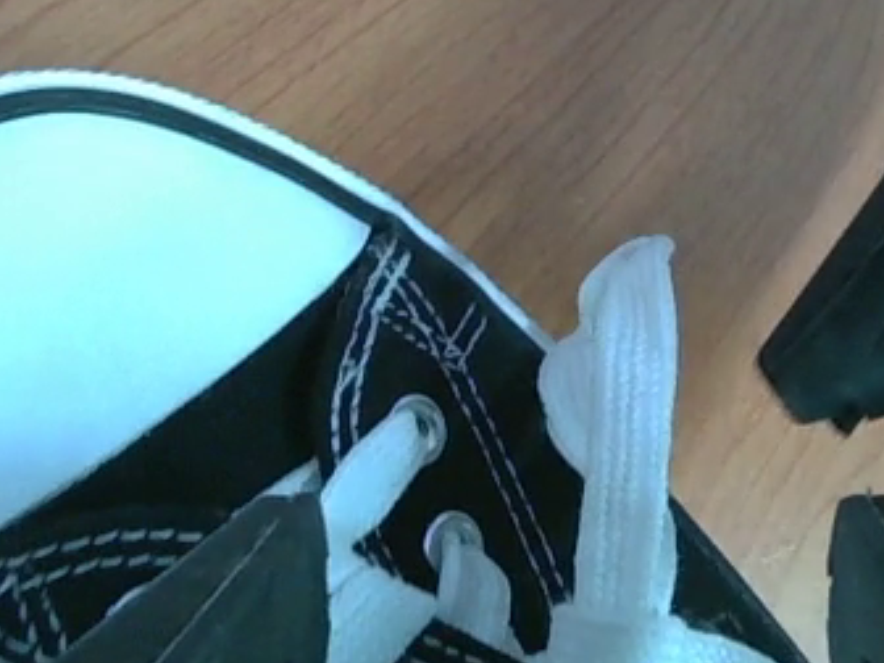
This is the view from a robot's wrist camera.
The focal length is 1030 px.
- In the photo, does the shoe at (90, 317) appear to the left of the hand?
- yes
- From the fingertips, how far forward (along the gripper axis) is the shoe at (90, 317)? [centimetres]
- Around 3.3 cm forward.
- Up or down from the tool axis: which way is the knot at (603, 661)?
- Shift down.
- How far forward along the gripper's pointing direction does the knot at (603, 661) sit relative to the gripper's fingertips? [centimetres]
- That'd be 0.6 cm.
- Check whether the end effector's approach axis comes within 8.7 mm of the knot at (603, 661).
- no
